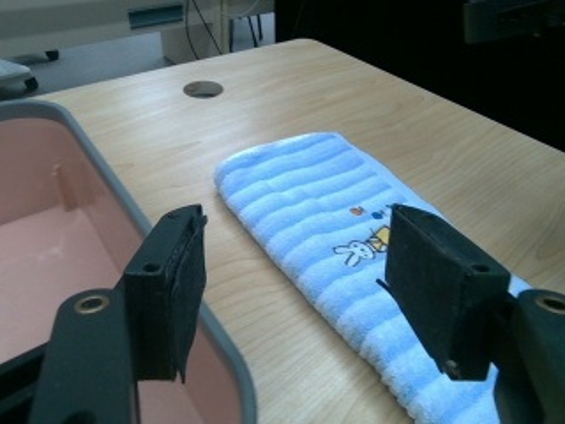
Find the towel. Give the pixel, then the depth in centimetres. If something is missing from the image, reply "missing". (306, 196), 30.3 cm
how far away is the spot at (225, 262) from the camera in this shot
Use centimetres. 27.1
Estimate the camera's range to the basin located at (101, 168). Use centimetres. If something is missing from the image, reply "missing". 19.5
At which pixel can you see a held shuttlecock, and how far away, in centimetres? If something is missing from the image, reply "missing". missing
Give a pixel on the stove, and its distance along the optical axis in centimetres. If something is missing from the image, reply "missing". missing
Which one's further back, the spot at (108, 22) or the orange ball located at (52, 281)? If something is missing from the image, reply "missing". missing
